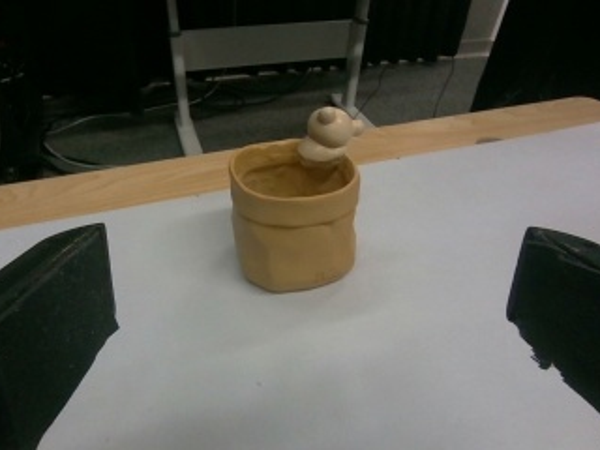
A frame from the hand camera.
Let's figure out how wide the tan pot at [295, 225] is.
Best guess: 7.2 centimeters.
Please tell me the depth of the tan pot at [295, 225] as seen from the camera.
Depth: 22.9 centimeters.
